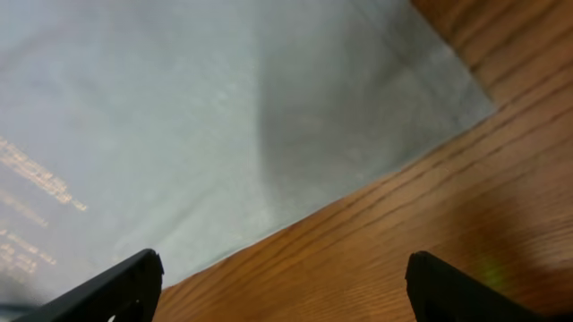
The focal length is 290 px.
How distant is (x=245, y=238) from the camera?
0.696 ft

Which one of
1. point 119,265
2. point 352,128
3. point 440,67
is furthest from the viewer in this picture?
point 352,128

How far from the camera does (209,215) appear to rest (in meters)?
0.208

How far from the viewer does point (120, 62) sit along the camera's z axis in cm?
15.6

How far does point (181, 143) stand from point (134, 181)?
5.7cm

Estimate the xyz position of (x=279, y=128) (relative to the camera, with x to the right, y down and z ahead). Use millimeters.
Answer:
(-2, -17, 157)

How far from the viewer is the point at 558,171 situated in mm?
137

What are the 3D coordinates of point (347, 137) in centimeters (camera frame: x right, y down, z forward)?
(3.3, -1.2, 15.1)

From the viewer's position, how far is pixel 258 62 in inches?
5.50

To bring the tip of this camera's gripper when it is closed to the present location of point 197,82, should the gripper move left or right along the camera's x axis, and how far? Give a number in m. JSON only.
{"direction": "left", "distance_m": 0.045}

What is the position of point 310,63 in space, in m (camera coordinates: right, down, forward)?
(0.012, -0.045, 0.135)

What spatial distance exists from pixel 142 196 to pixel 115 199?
0.027 metres

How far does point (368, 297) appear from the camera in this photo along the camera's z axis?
0.723 feet

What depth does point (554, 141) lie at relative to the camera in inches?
5.11

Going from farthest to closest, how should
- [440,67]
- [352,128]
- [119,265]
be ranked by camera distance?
[352,128], [440,67], [119,265]

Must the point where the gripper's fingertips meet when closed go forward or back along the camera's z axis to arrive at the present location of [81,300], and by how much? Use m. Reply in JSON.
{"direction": "back", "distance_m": 0.034}

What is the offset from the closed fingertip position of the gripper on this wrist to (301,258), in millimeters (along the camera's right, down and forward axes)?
(13, 37, 117)

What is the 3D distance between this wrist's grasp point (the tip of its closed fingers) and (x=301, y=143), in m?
0.078

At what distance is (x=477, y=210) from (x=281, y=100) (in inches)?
4.82

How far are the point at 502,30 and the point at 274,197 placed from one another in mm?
138

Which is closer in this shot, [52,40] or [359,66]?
[359,66]

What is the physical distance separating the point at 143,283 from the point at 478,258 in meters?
0.186

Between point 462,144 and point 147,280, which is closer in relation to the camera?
point 147,280

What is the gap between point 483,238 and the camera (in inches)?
6.57

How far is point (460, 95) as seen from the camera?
0.128 metres

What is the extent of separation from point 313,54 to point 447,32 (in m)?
0.055

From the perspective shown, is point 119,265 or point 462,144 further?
point 462,144
